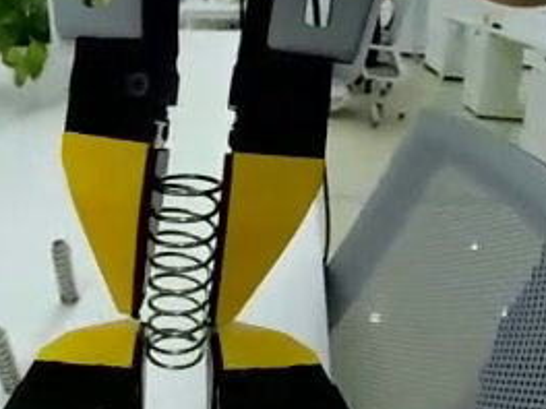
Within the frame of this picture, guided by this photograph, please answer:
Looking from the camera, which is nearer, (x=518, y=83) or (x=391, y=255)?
(x=391, y=255)

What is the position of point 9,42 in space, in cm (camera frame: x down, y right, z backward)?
(-28.8, -48.2, -65.7)

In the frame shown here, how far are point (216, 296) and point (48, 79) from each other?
91.3 centimetres

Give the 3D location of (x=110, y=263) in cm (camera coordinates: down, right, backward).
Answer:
(1.5, -3.7, -9.6)

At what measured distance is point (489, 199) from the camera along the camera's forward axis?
0.848 feet

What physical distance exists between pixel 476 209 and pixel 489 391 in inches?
4.64

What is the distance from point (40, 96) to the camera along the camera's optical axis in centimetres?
84.0

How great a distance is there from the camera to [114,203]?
0.091m

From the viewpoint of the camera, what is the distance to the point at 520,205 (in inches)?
9.16

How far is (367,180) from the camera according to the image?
7.841 ft

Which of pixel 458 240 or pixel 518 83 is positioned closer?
pixel 458 240

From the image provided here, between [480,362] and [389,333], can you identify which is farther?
[389,333]

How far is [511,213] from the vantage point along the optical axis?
238mm

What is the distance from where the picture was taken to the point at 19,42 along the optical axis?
671 mm

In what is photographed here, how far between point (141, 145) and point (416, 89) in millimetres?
4270

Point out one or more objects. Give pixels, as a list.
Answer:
- coil spring [180,263]
- mesh chair [526,391]

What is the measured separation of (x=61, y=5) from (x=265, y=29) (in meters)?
0.047

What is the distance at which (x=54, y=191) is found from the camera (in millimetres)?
485
